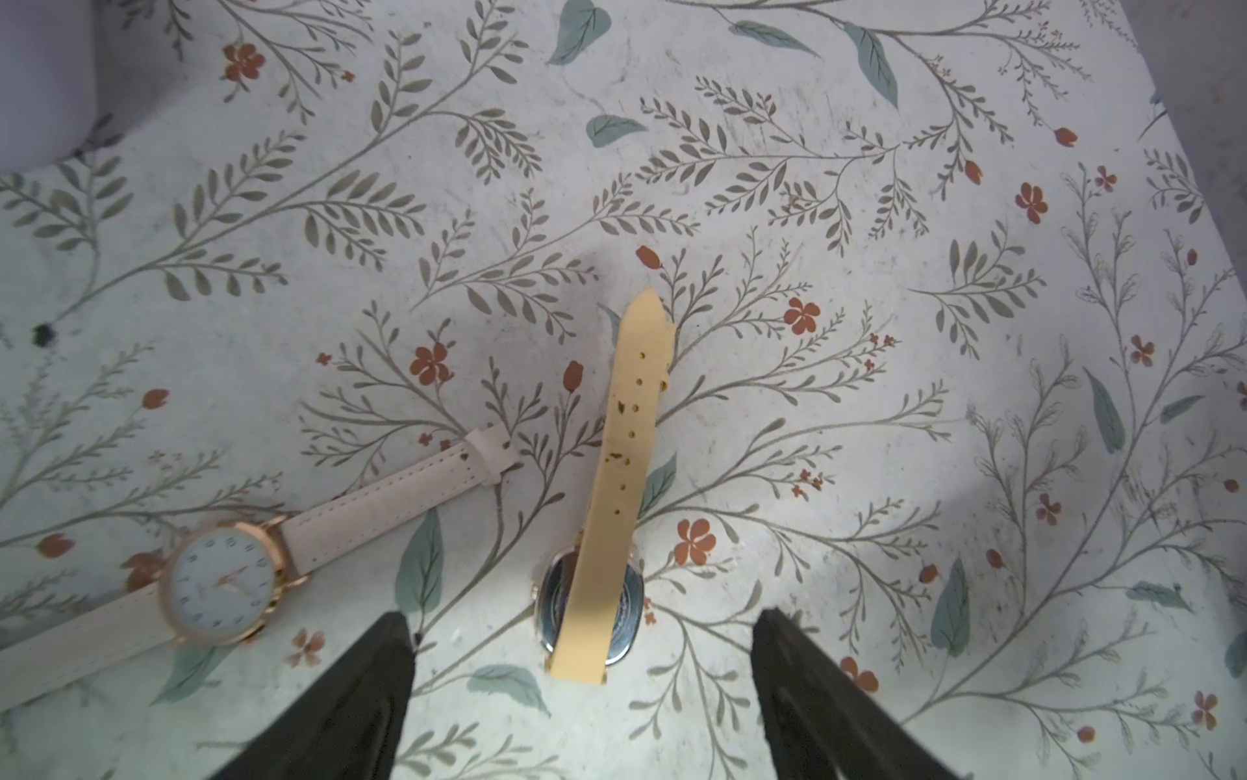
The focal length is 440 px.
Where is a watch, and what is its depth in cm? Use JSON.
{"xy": [227, 575], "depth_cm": 12.1}
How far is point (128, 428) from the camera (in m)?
0.121
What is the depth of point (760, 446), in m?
0.149
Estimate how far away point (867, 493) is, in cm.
15.4
